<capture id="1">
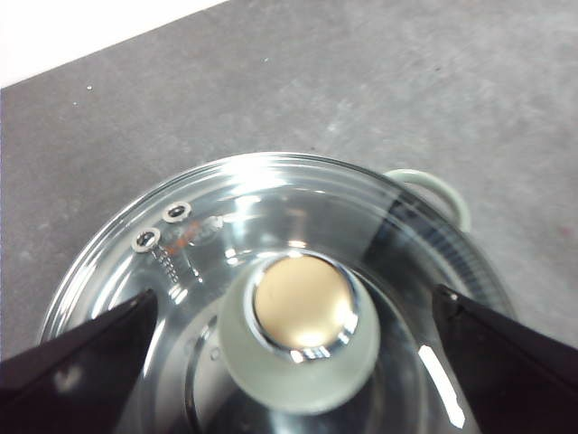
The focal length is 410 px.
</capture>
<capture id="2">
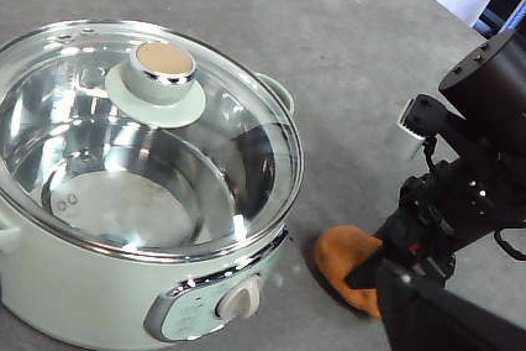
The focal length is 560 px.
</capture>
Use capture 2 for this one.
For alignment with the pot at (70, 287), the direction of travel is left.
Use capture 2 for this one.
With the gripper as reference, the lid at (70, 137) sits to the left.
